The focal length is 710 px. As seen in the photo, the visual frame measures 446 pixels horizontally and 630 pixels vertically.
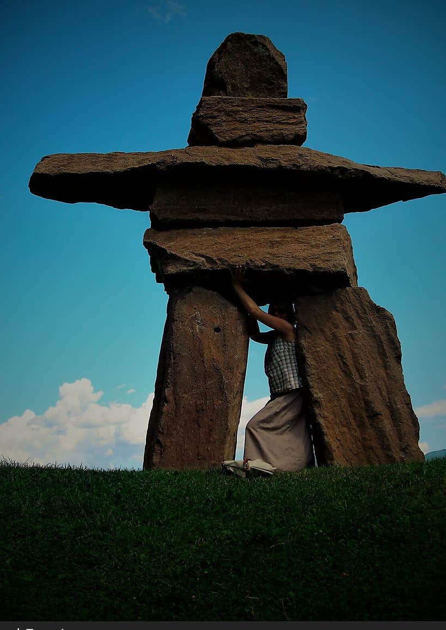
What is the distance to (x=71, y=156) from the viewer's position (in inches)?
360

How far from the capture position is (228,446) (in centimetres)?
843

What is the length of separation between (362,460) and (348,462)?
7.0 inches

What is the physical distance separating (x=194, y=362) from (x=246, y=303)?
1006 mm

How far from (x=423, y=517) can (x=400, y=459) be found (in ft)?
7.26

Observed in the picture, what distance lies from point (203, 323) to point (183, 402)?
101cm

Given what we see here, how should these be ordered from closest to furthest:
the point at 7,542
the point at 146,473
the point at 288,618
the point at 288,618 → the point at 7,542 → the point at 146,473

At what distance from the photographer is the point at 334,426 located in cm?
858

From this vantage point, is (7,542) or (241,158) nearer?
(7,542)

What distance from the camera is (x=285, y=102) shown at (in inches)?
372

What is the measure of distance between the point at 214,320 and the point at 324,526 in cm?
328

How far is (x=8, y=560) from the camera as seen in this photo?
5985 mm

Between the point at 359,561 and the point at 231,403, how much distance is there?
308 cm

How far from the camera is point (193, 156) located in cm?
890

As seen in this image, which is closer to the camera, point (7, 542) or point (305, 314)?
point (7, 542)

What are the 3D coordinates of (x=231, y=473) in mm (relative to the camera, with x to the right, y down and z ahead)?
(91, 1767, 7869)

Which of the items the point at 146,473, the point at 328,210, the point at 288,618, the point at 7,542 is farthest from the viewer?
the point at 328,210

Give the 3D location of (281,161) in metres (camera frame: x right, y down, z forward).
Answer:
(0.74, -1.92, 8.91)

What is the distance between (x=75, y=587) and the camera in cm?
568

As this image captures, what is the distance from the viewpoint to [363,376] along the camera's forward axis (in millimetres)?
8702

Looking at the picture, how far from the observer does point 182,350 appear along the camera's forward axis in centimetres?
865

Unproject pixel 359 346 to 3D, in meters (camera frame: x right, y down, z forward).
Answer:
(1.69, 0.39, 8.81)

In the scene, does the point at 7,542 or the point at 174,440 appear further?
the point at 174,440
